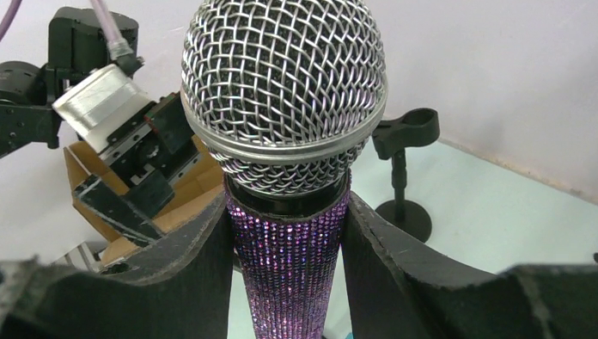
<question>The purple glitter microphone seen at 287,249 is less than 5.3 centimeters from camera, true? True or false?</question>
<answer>False.</answer>
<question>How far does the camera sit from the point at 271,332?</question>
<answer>About 16.8 centimeters.</answer>
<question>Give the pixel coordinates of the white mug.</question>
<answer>Not in the image.</answer>
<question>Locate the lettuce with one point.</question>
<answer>No lettuce in view.</answer>
